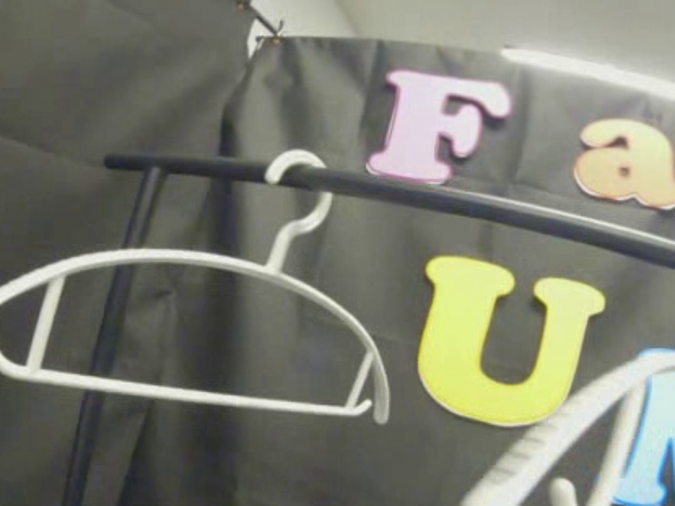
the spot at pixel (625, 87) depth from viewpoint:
1.047 meters
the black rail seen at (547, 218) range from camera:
0.295 meters
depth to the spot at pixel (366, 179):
0.329 meters
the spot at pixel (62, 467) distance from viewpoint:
0.755 meters
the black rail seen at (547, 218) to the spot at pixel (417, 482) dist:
0.650 meters
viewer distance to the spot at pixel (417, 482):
0.769 meters
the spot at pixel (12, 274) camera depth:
0.693 meters
